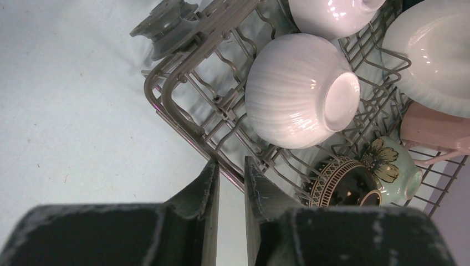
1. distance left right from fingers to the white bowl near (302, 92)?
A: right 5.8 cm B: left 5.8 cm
A
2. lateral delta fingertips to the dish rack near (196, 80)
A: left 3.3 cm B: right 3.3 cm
A
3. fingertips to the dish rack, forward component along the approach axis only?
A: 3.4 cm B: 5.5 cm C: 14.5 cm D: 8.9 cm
D
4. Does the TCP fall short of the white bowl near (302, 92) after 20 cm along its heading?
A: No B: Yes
A
